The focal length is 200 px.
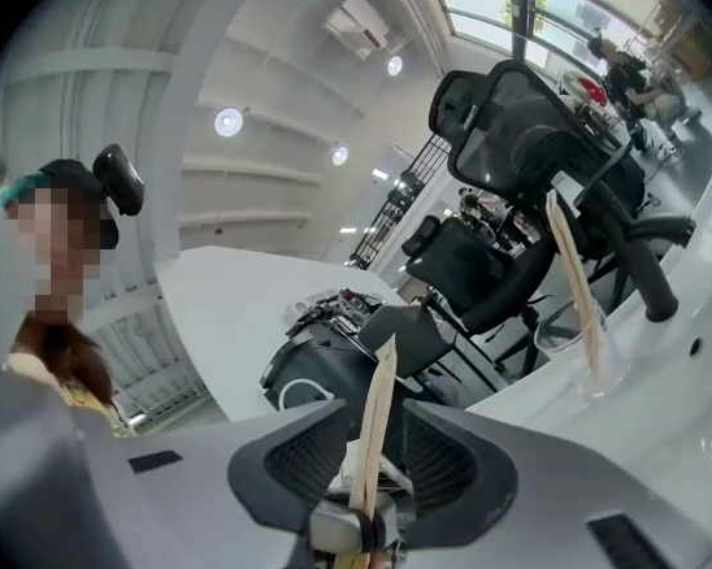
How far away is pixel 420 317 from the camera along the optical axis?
92.3 centimetres

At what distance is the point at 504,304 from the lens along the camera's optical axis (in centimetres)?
61.0

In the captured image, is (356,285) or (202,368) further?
(356,285)

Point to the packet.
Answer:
[377,412]

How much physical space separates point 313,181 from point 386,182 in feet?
7.202

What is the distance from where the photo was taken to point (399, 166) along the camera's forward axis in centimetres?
540.3

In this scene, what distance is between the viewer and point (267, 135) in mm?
4077

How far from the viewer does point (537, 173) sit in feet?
1.572

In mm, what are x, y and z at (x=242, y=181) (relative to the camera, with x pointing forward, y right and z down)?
(4456, -2909, -2666)

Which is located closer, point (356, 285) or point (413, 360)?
point (413, 360)

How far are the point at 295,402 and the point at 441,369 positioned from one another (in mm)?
1083

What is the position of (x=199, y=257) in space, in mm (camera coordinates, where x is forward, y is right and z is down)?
(2473, -2265, -424)

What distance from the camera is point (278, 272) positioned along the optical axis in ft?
10.326

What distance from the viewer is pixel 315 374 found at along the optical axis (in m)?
0.938

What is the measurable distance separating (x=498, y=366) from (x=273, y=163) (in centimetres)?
608.8

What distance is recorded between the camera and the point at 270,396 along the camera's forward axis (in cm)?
105.1

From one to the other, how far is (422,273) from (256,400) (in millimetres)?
1367

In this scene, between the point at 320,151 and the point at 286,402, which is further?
the point at 320,151
